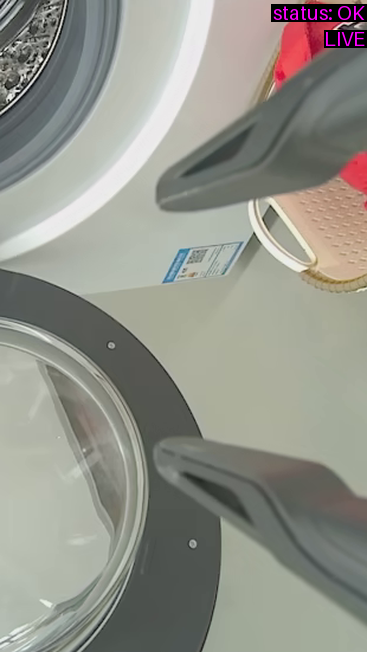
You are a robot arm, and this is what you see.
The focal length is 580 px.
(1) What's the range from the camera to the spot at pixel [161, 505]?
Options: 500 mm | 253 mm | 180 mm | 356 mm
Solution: 500 mm
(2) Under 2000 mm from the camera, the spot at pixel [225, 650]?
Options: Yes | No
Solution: Yes
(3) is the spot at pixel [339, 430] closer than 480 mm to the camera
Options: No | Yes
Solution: No
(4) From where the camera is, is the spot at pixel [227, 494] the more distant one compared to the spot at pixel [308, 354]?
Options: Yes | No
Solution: No
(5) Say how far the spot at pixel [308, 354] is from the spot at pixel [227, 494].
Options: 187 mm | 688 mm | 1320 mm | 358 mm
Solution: 688 mm
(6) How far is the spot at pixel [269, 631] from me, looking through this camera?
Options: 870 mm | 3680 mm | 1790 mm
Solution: 870 mm
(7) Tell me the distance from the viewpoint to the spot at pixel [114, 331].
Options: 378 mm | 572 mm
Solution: 572 mm
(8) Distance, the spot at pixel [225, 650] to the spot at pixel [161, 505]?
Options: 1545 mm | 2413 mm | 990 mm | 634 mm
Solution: 634 mm
